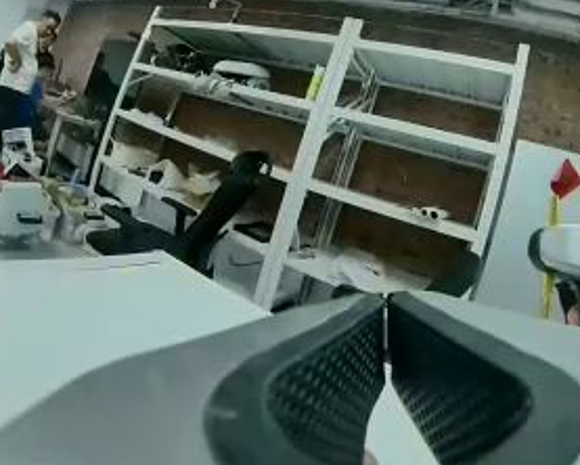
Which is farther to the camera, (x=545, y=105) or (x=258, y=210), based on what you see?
(x=258, y=210)

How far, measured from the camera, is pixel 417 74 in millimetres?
1661

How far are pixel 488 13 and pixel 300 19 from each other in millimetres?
1639

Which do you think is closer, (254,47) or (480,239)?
(480,239)

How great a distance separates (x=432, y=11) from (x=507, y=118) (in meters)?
1.246

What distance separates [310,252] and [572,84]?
6.949 feet

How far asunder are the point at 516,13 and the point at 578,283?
7.380 feet

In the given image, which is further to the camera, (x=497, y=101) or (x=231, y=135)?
(x=231, y=135)

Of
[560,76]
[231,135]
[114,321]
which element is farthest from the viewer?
[231,135]

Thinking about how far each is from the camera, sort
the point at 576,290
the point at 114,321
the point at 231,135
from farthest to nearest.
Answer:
the point at 231,135, the point at 114,321, the point at 576,290

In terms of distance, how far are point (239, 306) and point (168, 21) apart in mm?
2663

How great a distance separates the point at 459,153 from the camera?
1.679 meters

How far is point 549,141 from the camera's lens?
1.572 m

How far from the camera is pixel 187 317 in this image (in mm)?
625

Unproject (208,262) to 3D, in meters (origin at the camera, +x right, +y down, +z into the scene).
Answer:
(-0.414, 0.159, 1.701)

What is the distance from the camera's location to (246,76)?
2.096 meters

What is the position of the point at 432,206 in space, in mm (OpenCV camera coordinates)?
(941, -145, 1983)

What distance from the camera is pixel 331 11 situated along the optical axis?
2268mm

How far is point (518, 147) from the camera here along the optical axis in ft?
3.943

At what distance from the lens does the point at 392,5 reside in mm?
1894

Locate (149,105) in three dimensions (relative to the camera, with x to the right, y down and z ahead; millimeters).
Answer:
(-1537, -1243, 3189)

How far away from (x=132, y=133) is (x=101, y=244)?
93.28 inches

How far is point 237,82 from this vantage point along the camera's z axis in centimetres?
208.2
